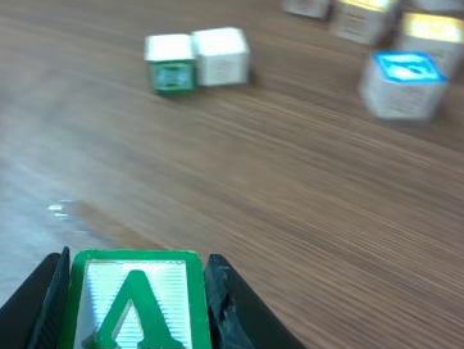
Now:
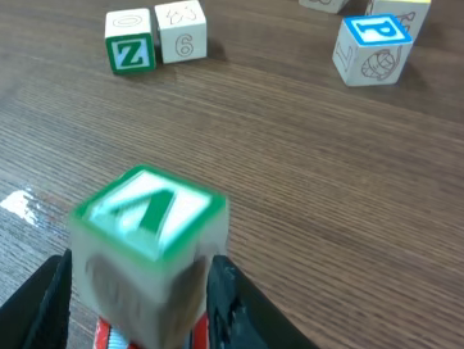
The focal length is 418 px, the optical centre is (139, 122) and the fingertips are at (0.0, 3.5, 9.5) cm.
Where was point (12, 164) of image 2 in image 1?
[61, 175]
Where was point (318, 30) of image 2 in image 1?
[351, 60]
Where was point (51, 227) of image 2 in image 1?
[99, 236]
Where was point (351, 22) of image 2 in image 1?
[381, 58]
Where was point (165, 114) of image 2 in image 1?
[203, 136]
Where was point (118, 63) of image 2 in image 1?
[159, 84]
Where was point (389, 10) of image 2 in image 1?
[420, 48]
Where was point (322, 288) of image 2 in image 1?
[343, 306]
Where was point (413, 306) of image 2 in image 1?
[430, 332]
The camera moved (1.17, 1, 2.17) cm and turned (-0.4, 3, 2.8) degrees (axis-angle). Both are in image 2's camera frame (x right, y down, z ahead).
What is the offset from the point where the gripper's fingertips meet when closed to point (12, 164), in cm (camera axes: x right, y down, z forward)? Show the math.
Match in image 1: (61, 175)
Lens distortion: small
Without the rotation = (61, 175) rotated by (0.4, -3, -2.8) degrees = (41, 177)
Shift in x = 41 - 12 = 29 px
Pixels from centre = 41 - 139 = -98 px
Depth = (focal length · move right - pixels from centre · move ahead) / shift = (418 · 1.17 - (-98) · 2.17) / 29 = (489.06 - (-212.66)) / 29 = 701.72 / 29 = 24.2 cm
Right of the camera = (x - centre x) · depth / focal length = (12 - 139) · 24.2 / 418 = -7.4 cm
Down from the camera = (y - centre y) · depth / focal length = (164 - 122) · 24.2 / 418 = 2.4 cm
From the fingertips = (right, down, depth) - fingertips = (-7.4, 2.4, 24.2) - (0.0, 3.5, 9.5) = (-7.4, -1.1, 14.7) cm
Is that point where the fingertips would close? no
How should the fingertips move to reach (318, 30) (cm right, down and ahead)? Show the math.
Match in image 1: (351, 60)
Lens distortion: small
Without the rotation = (351, 60) rotated by (0.4, -3, -2.8) degrees = (321, 49)
Shift in y = 49 - 30 = 19 px
Pixels from centre = 49 - 122 = -73 px
Depth = (focal length · move down - pixels from centre · move ahead) / shift = (418 · 1 - (-73) · 2.17) / 19 = (418 - (-158.41)) / 19 = 576.41 / 19 = 30.3 cm
Right of the camera ≈ 13.1 cm
Down from the camera ≈ -6.8 cm
From the fingertips = (right, down, depth) - fingertips = (13.1, -6.8, 30.3) - (0.0, 3.5, 9.5) = (13.1, -10.3, 20.8) cm
Is that point where the fingertips would close? no
